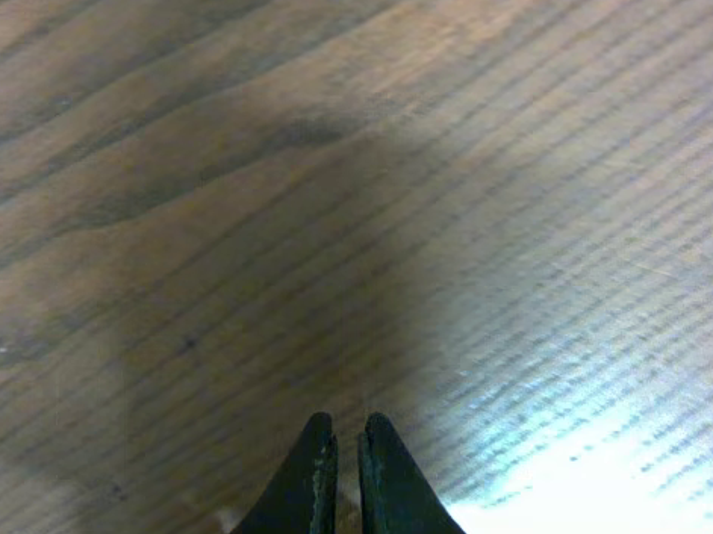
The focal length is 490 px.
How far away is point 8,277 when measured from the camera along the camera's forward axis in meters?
0.11

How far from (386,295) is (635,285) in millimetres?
53

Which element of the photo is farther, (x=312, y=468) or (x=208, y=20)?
(x=208, y=20)

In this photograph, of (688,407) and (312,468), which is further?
(688,407)

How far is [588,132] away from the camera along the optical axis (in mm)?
105

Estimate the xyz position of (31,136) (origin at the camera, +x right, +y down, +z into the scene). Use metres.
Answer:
(-0.074, -0.029, 0.108)

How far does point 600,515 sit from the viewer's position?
0.11 meters

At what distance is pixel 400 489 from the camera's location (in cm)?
6.4

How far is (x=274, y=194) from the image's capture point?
107 mm

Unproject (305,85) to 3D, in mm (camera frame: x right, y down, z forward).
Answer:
(-11, -39, 106)

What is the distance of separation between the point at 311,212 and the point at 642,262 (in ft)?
0.23

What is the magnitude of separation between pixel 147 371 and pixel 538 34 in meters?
0.11

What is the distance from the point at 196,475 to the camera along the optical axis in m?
0.11

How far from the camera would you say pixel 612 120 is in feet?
0.34

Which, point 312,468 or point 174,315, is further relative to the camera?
point 174,315

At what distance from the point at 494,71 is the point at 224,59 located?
0.06 metres

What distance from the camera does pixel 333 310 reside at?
0.354 ft

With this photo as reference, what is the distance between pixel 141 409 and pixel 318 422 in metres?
0.05

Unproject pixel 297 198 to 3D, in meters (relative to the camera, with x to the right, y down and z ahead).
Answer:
(-0.013, -0.015, 0.107)

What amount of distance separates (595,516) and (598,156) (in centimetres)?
7.8

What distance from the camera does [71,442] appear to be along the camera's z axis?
110mm
